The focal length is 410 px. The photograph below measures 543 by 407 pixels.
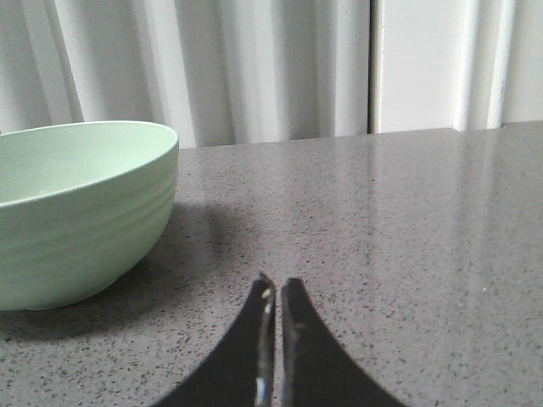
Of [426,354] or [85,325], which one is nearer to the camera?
[426,354]

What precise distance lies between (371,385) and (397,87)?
59.7cm

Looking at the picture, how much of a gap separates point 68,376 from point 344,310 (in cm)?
15.9

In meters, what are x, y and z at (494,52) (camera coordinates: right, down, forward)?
(0.306, -0.199, 0.585)

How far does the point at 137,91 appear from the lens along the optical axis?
2.130 ft

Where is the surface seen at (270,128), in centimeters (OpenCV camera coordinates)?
(-0.7, -10.4, 65.4)

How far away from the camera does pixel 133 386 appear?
21.4 centimetres

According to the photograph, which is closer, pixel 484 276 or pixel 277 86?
pixel 484 276

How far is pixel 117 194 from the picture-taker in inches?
9.12

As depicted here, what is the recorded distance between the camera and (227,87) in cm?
64.7

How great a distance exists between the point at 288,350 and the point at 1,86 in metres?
0.71

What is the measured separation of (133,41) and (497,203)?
20.89 inches

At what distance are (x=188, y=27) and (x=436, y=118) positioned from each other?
0.39 meters

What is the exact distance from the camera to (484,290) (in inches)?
10.42

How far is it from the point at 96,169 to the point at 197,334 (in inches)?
8.14

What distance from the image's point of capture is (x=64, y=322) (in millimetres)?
266

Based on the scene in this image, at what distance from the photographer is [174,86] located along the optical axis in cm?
62.7

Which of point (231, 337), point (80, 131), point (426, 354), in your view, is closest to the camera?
point (231, 337)

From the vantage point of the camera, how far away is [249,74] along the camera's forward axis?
628 millimetres

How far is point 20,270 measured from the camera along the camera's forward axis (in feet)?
0.73

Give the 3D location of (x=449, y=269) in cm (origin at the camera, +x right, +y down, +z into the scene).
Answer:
(12.0, 5.1, 28.8)

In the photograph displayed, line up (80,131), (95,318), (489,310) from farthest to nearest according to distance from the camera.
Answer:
(80,131), (95,318), (489,310)

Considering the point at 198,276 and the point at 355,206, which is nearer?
the point at 198,276
